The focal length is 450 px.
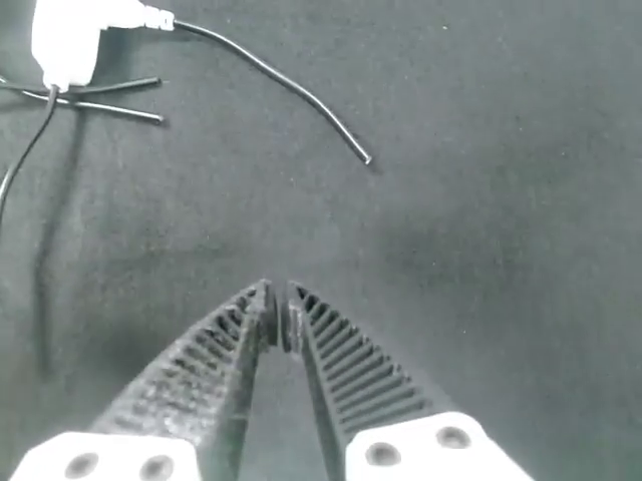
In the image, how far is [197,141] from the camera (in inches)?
8.96

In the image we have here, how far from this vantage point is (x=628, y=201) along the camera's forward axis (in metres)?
0.226

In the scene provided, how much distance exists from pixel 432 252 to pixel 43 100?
0.682ft

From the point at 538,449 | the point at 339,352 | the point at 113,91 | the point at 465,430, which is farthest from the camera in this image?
the point at 113,91

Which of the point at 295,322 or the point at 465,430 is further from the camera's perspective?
the point at 295,322

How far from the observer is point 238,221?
219 mm

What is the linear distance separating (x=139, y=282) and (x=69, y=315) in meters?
0.033

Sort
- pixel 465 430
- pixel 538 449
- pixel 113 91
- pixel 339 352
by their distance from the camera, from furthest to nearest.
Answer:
pixel 113 91
pixel 538 449
pixel 339 352
pixel 465 430

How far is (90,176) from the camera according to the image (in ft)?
0.728

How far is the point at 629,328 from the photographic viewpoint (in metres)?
0.213

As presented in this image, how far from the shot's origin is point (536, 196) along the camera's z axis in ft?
0.740

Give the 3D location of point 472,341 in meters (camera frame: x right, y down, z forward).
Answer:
(0.072, 0.048, 0.210)

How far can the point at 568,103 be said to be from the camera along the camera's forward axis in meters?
0.238

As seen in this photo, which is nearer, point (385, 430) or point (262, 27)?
point (385, 430)

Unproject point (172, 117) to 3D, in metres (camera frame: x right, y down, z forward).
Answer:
(-0.072, -0.060, 0.230)

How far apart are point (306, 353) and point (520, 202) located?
0.535 feet

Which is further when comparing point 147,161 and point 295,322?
point 147,161

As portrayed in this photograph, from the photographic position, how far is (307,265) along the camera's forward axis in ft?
0.705

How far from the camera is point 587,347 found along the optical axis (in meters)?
0.211

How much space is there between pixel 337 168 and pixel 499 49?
111 millimetres

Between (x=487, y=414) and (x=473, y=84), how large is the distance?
0.162 meters

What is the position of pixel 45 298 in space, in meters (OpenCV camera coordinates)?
(-0.122, 0.028, 0.208)

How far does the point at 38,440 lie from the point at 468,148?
0.238 metres
